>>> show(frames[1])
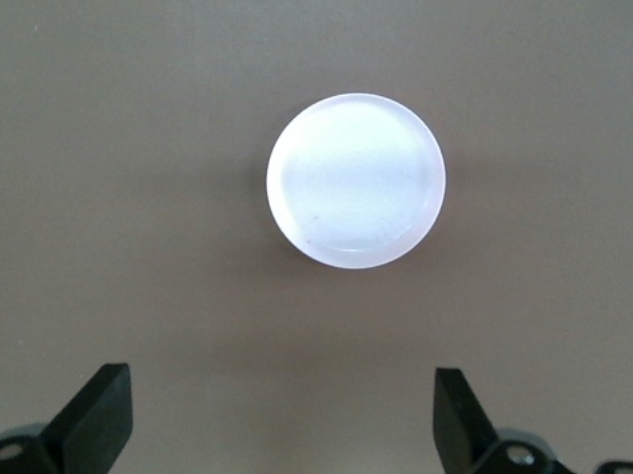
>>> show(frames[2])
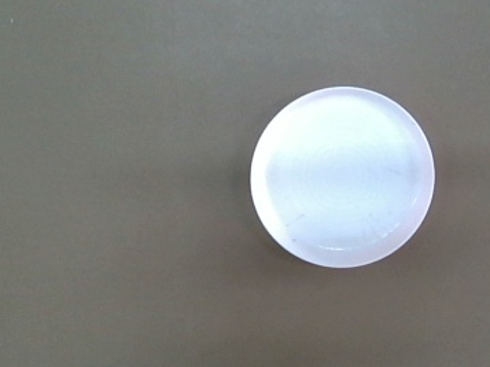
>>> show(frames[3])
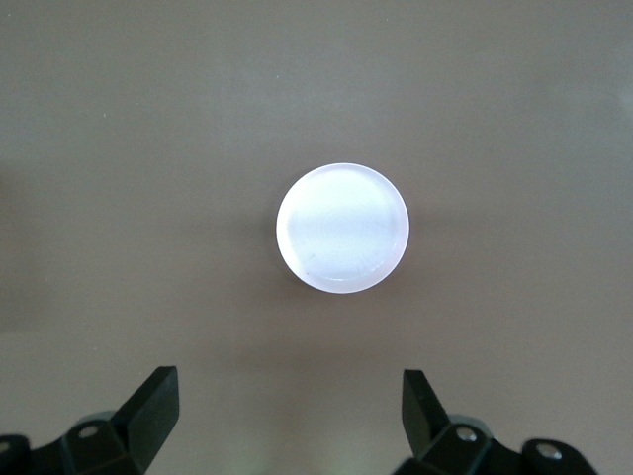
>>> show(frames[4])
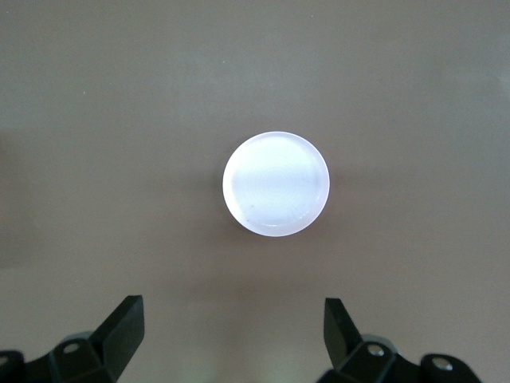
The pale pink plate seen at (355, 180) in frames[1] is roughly 18.5 centimeters across.
